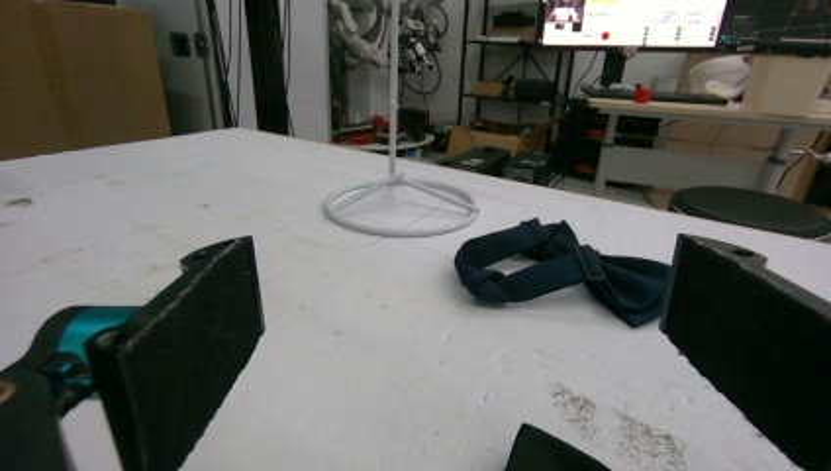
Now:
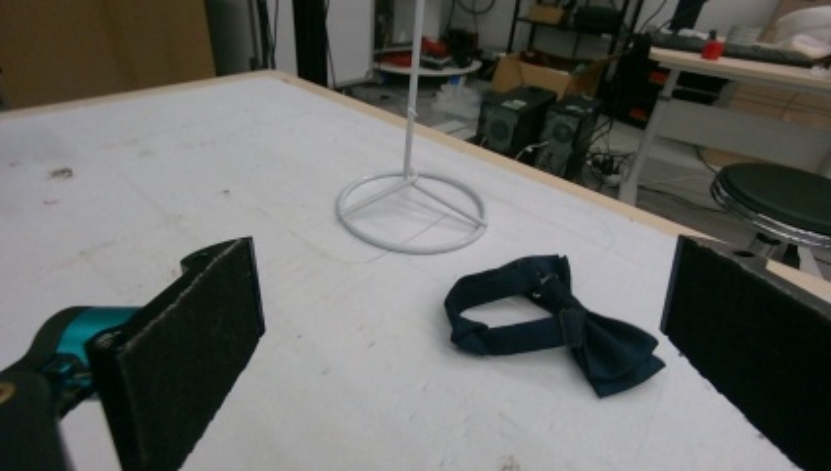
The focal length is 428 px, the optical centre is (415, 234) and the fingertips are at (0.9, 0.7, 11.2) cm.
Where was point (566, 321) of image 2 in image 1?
[584, 256]
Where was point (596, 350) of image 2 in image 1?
[618, 285]
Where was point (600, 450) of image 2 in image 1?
[651, 368]
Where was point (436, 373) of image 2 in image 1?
[458, 324]
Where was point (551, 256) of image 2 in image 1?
[549, 224]
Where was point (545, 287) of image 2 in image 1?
[553, 242]
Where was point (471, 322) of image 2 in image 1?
[485, 271]
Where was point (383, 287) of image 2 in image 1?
[385, 263]
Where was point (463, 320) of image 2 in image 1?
[477, 270]
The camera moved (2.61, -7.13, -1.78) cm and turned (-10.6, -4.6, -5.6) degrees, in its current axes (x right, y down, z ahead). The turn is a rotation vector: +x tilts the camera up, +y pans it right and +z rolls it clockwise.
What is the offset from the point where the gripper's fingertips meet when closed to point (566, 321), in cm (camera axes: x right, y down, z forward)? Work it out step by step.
Match in image 1: (584, 256)
Lens distortion: small
Without the rotation = (584, 256) rotated by (10.6, 4.6, 5.6) degrees = (627, 195)
Disparity in y = 195 - 321 = -126 px
Pixels from centre = 195 - 234 = -39 px
Depth = (focal length * move down - pixels from centre * move ahead) / disparity = (428 * (-7.13) - (-39) * (-1.78)) / (-126) = (-3051.64 - 69.42) / (-126) = -3121.06 / (-126) = 24.8 cm
Right of the camera = (x - centre x) * depth / focal length = (566 - 415) * 24.8 / 428 = 8.7 cm
Down from the camera = (y - centre y) * depth / focal length = (321 - 234) * 24.8 / 428 = 5.0 cm
From the fingertips = (right, down, depth) - fingertips = (8.7, 5.0, 24.8) - (0.9, 0.7, 11.2) = (7.8, 4.3, 13.6) cm
Between the fingers? no
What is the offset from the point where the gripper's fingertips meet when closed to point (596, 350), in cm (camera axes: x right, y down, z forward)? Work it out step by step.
Match in image 1: (618, 285)
Lens distortion: small
Without the rotation = (618, 285) rotated by (10.6, 4.6, 5.6) degrees = (657, 228)
Disparity in y = 228 - 350 = -122 px
Pixels from centre = 228 - 234 = -6 px
Depth = (focal length * move down - pixels from centre * move ahead) / disparity = (428 * (-7.13) - (-6) * (-1.78)) / (-122) = (-3051.64 - 10.68) / (-122) = -3062.32 / (-122) = 25.1 cm
Right of the camera = (x - centre x) * depth / focal length = (596 - 415) * 25.1 / 428 = 10.6 cm
Down from the camera = (y - centre y) * depth / focal length = (350 - 234) * 25.1 / 428 = 6.8 cm
From the fingertips = (right, down, depth) - fingertips = (10.6, 6.8, 25.1) - (0.9, 0.7, 11.2) = (9.7, 6.1, 13.9) cm
Between the fingers? no
